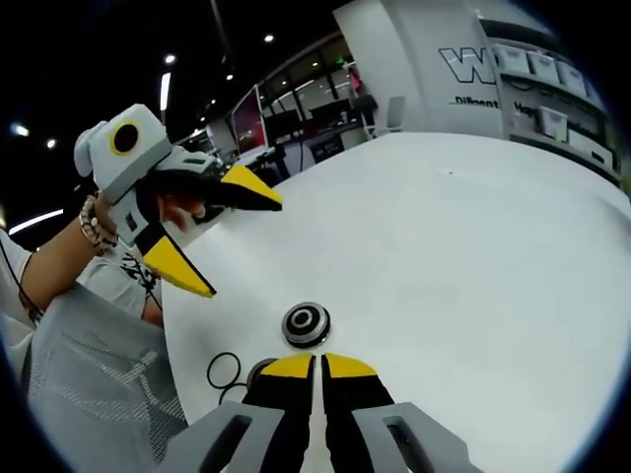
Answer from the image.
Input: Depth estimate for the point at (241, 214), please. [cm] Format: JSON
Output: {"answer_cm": 53.1}
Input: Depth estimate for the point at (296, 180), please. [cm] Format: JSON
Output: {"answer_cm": 61.9}
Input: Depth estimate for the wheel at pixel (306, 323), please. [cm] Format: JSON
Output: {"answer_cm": 16.9}
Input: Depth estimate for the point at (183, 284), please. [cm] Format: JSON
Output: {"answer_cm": 10.4}
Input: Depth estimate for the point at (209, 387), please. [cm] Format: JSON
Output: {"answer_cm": 15.5}
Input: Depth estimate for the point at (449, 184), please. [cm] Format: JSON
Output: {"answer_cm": 32.8}
